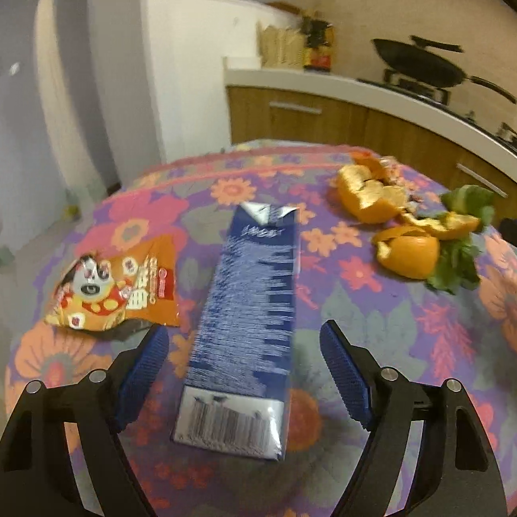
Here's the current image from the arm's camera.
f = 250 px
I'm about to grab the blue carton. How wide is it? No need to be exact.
4 cm
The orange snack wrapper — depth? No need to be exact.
16 cm
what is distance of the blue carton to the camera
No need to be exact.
9 cm
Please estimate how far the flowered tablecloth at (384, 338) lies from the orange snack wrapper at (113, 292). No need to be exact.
19 cm
